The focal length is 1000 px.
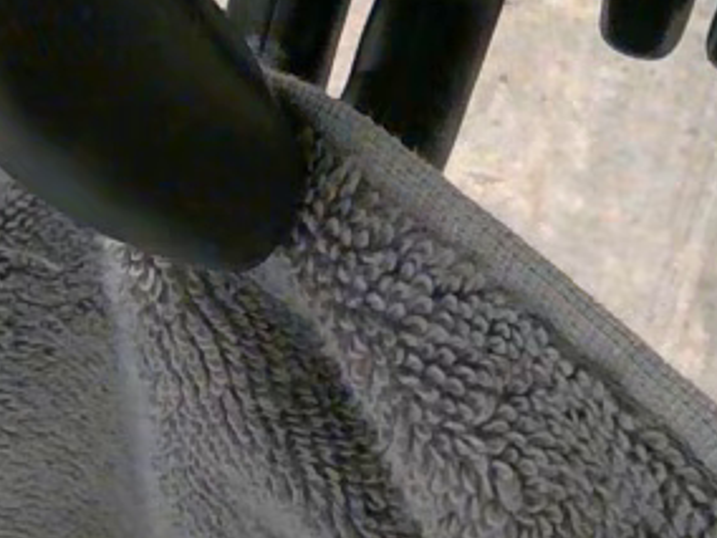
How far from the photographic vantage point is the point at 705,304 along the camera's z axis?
1.999ft

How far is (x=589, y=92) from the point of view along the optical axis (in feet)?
2.15

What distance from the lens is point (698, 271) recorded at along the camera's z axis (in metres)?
0.61

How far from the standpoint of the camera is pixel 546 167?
67.5cm

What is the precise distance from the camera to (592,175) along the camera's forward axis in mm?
656

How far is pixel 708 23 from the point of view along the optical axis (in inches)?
23.96

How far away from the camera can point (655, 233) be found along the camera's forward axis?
0.63 meters

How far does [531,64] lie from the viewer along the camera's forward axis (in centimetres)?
68.2

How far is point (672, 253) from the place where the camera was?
0.62m
